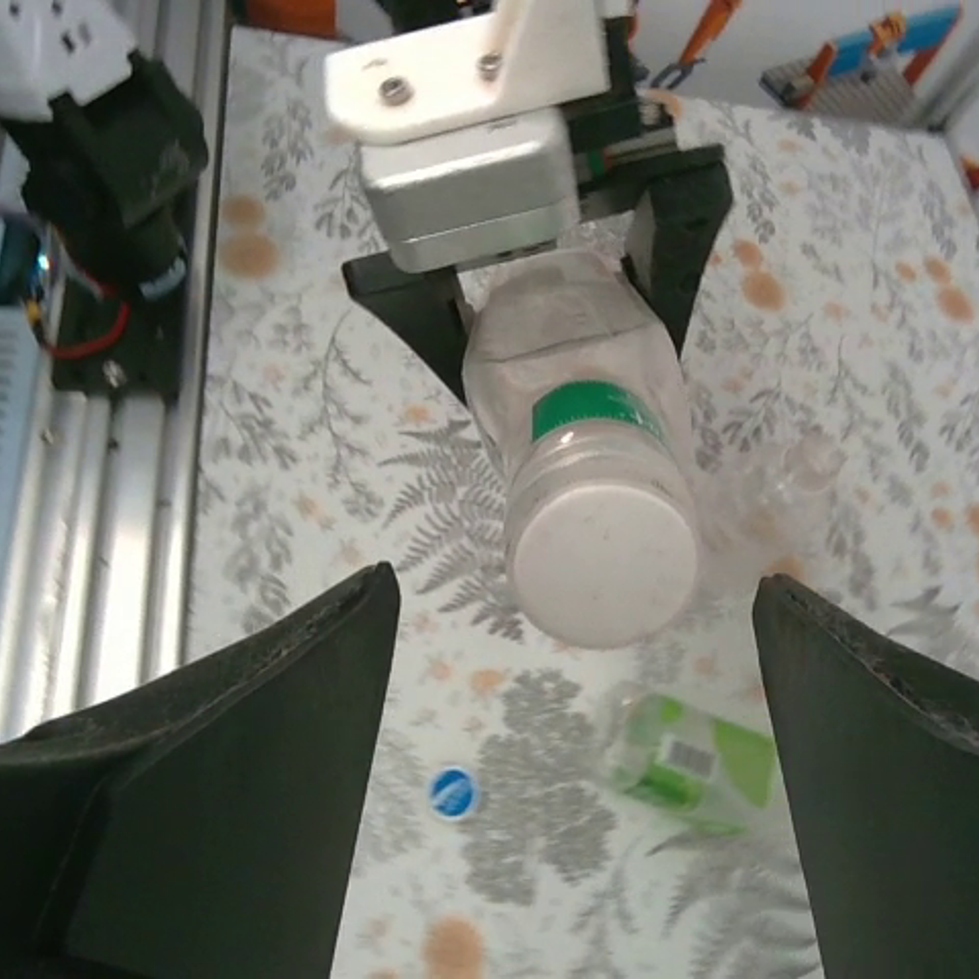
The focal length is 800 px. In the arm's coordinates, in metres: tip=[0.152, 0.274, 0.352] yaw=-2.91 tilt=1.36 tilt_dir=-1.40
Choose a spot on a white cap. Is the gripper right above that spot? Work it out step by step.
White cap: pixel (600, 525)
Spot straight below the gripper: (560, 607)
Offset right in the picture ≈ 0.005 m
Offset up in the picture ≈ 0.013 m
Picture right, in the arm's axes = (cos(yaw), sin(yaw)) = (cos(-2.91), sin(-2.91)) = (-0.973, -0.230)
Picture up, in the arm's axes = (-sin(yaw), cos(yaw)) = (0.230, -0.973)
Move = offset right × picture right + offset up × picture up = 0.005 × (-0.973, -0.230) + 0.013 × (0.230, -0.973) = (-0.002, -0.014) m
New position = tip + move = (0.152, 0.274) + (-0.002, -0.014) = (0.150, 0.260) m
Length of the move = √((-0.002)² + (-0.014)²) = 0.014 m
Lined up (within 0.02 m)? 0.014 < 0.02, so yes
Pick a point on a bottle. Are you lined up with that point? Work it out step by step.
Bottle: pixel (576, 398)
Spot straight below the gripper: (560, 607)
Offset right in the picture ≈ 0.005 m
Offset up in the picture ≈ 0.054 m
Picture right, in the arm's axes = (cos(yaw), sin(yaw)) = (cos(-2.91), sin(-2.91)) = (-0.973, -0.230)
Picture up, in the arm's axes = (-sin(yaw), cos(yaw)) = (0.230, -0.973)
Move = offset right × picture right + offset up × picture up = 0.005 × (-0.973, -0.230) + 0.054 × (0.230, -0.973) = (0.008, -0.054) m
New position = tip + move = (0.152, 0.274) + (0.008, -0.054) = (0.160, 0.220) m
Length of the move = √(0.008² + (-0.054)²) = 0.055 m
Lined up (within 0.02 m)? 0.055 ≥ 0.02, so no
